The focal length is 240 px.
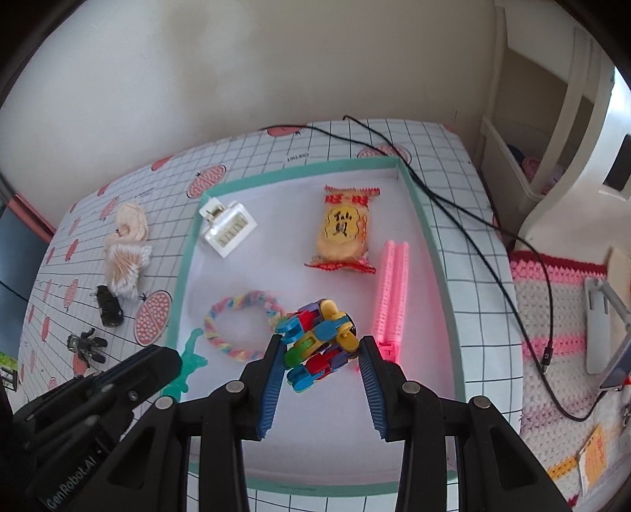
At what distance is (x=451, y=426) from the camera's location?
6.2 centimetres

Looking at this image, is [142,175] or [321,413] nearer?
[321,413]

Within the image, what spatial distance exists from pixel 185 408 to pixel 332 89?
46.6 cm

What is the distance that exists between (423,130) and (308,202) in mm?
222

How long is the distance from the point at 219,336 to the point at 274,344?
10.2 centimetres

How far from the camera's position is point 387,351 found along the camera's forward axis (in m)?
0.153

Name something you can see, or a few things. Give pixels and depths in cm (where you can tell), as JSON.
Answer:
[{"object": "multicoloured link toy", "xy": [320, 339], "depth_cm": 11.0}, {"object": "rainbow bracelet", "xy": [243, 327]}, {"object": "pink comb-like clip", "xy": [391, 292], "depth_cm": 17.1}, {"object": "black cable", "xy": [454, 205]}, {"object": "white hair clip", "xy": [227, 229], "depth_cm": 22.3}, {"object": "snack packet", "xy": [343, 236], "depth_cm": 19.3}]

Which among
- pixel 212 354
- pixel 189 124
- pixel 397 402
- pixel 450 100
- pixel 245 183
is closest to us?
pixel 397 402

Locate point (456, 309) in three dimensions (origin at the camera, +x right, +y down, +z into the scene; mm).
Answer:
(113, 26, 179)

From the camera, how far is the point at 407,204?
0.223m

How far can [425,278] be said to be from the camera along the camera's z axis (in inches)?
7.47

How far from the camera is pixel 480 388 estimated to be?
0.146 metres

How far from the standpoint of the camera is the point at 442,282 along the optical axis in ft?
0.540

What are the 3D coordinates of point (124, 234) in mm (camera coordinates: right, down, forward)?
(-290, -64, 269)

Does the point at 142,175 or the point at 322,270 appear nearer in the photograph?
the point at 322,270

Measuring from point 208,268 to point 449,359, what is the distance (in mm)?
238

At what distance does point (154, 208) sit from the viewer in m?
0.321

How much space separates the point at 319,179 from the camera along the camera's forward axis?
0.252 metres
